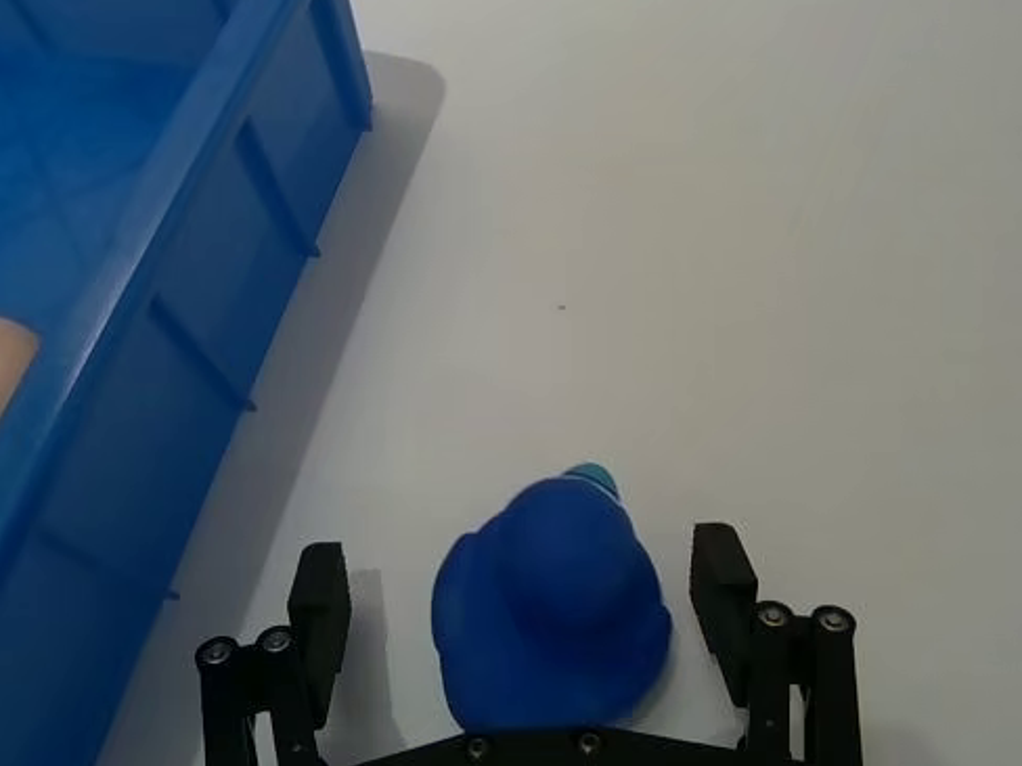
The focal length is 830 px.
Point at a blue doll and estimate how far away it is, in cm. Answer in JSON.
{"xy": [551, 603], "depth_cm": 14.1}
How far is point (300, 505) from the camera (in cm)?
19.8
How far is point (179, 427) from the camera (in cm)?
17.9
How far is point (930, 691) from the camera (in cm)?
16.9
